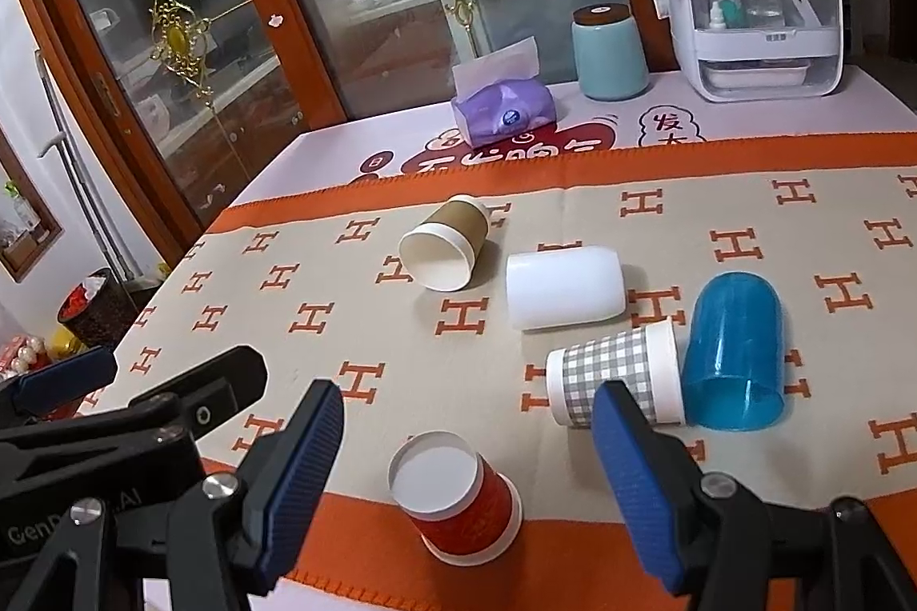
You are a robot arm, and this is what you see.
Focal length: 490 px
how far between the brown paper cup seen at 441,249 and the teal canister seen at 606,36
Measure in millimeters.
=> Around 427mm
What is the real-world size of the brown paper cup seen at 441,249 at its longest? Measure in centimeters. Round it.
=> Around 10cm
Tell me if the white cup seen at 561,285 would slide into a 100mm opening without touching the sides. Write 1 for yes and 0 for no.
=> 1
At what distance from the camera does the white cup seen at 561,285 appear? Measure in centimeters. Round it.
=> Around 38cm
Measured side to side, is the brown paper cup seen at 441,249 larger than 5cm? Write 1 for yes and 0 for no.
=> 1
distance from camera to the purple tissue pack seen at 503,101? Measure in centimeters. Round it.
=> Around 68cm
